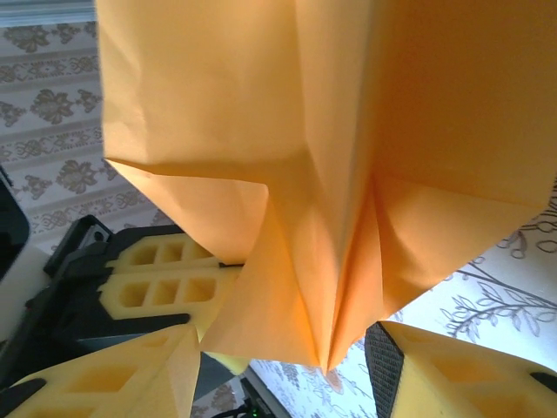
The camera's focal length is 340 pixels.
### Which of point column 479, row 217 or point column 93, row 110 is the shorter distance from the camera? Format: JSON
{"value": "point column 479, row 217"}

